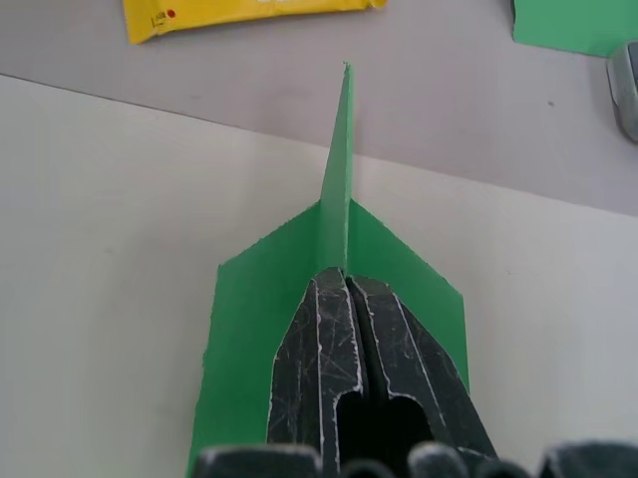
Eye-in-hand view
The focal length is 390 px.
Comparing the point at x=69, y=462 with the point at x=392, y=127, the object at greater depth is the point at x=392, y=127.
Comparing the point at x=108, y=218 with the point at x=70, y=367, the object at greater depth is the point at x=108, y=218.
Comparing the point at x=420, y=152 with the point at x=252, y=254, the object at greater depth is the point at x=420, y=152.
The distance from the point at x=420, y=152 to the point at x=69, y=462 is 160 mm.
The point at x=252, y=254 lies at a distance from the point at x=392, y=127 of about 85 mm.
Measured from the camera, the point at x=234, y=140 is 156 mm away.
